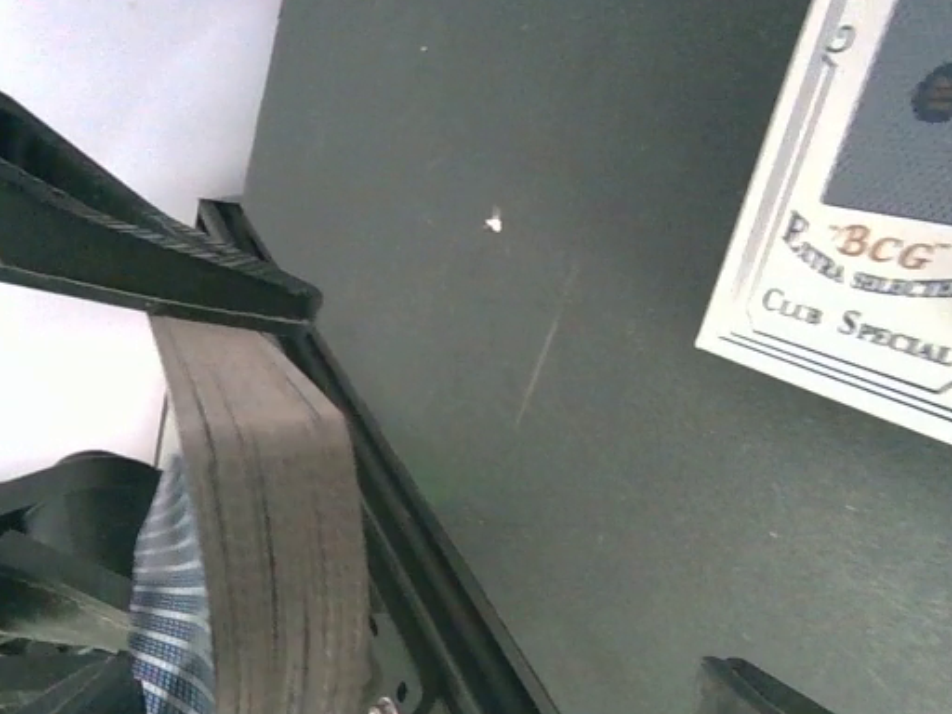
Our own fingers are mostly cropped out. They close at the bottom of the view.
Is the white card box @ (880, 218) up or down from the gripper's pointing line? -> Up.
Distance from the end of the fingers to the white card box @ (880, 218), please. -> 120 mm.
